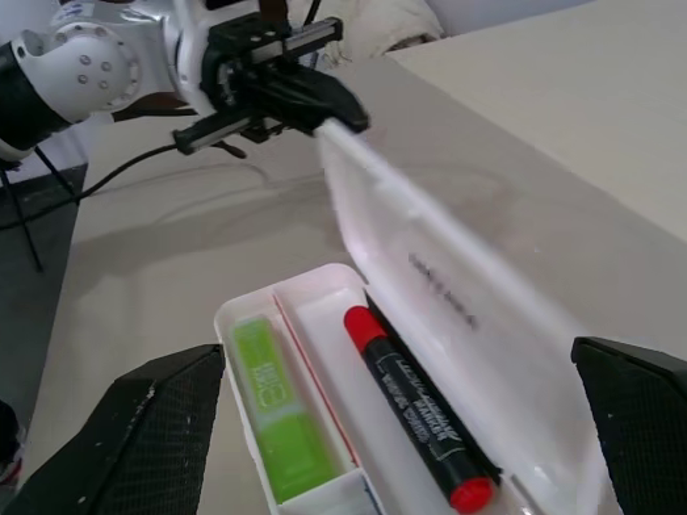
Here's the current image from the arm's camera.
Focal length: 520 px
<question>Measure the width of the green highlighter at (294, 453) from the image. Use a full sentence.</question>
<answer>The span of the green highlighter at (294, 453) from edge to edge is 2.2 cm.</answer>
